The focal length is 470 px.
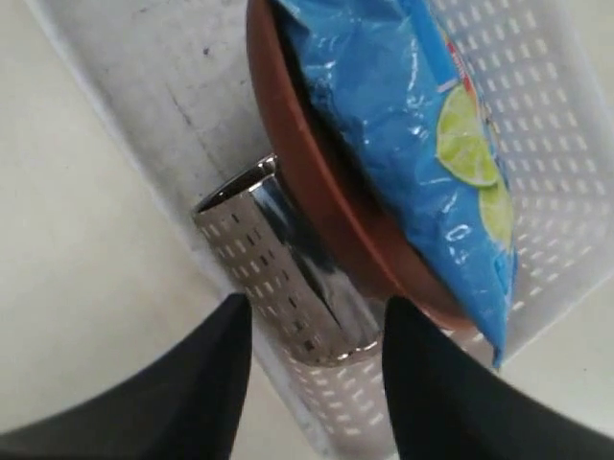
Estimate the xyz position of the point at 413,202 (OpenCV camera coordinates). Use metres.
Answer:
(0.028, -0.002, 0.122)

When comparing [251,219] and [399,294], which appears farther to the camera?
[251,219]

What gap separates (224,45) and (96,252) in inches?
4.14

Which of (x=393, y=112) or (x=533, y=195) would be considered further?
(x=533, y=195)

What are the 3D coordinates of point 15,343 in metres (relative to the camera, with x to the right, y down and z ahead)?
(-0.118, 0.054, 0.194)

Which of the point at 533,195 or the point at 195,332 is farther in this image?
the point at 533,195

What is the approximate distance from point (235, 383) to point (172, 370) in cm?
2.4

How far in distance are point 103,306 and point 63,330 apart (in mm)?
18

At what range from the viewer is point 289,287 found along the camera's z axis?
0.540ft

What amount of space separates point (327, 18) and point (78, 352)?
0.559 feet

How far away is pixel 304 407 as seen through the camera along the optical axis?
237 millimetres

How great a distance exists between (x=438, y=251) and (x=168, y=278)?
0.132 meters

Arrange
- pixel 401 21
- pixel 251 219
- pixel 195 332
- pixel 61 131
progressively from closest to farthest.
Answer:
pixel 195 332
pixel 401 21
pixel 251 219
pixel 61 131

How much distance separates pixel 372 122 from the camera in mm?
119

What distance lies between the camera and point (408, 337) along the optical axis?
0.096m

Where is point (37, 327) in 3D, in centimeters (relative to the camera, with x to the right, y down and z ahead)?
(-11.1, 4.8, 19.7)

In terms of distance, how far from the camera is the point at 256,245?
16.2 centimetres

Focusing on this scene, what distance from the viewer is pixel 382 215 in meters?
0.131

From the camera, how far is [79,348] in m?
0.202

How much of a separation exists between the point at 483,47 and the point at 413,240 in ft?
0.354

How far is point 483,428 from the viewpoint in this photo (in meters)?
0.063

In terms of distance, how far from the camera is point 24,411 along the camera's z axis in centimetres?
19.7

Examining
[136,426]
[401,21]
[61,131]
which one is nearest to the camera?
[136,426]
